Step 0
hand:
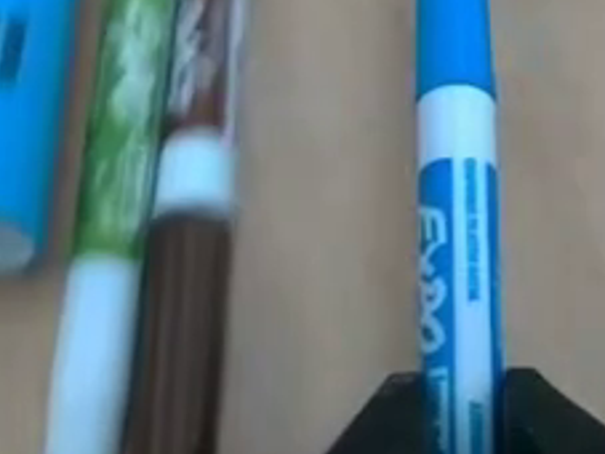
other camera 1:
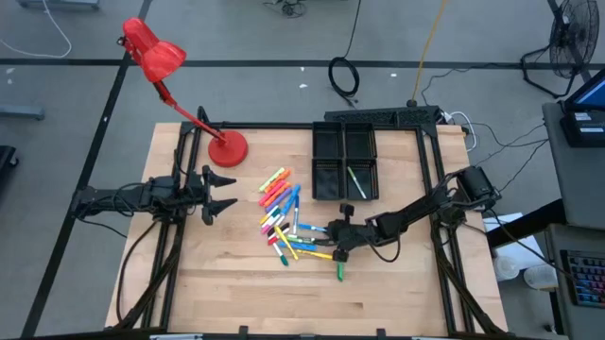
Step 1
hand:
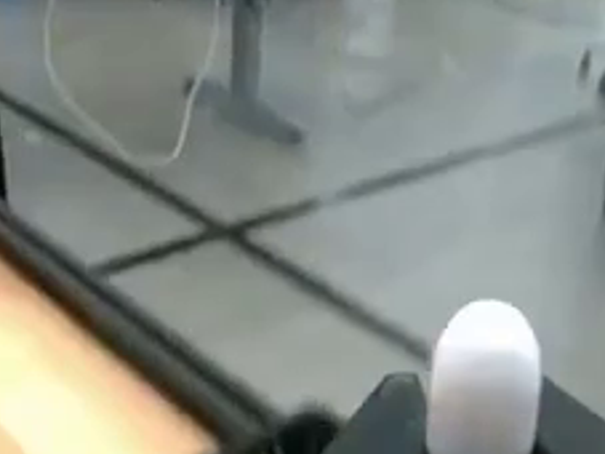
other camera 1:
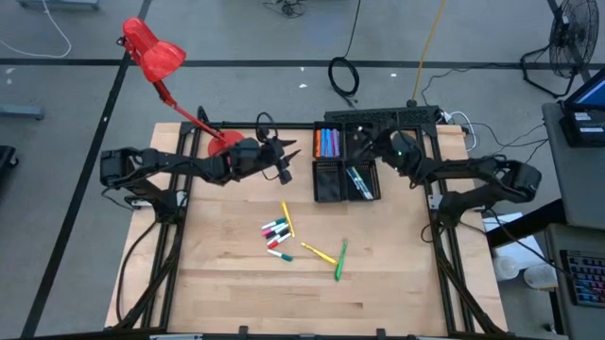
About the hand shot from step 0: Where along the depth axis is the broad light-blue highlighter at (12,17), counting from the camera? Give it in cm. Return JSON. {"value_cm": 12.2}
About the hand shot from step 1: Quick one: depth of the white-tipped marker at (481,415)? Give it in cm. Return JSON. {"value_cm": 8.0}
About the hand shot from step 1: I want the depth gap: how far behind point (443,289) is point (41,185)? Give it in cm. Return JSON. {"value_cm": 39.2}
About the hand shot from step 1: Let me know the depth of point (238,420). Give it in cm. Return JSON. {"value_cm": 36.2}
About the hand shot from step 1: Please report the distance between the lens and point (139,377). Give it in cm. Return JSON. {"value_cm": 40.7}
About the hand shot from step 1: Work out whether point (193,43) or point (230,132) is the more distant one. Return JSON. {"value": "point (193,43)"}
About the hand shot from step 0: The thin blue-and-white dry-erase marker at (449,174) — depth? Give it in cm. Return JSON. {"value_cm": 10.2}
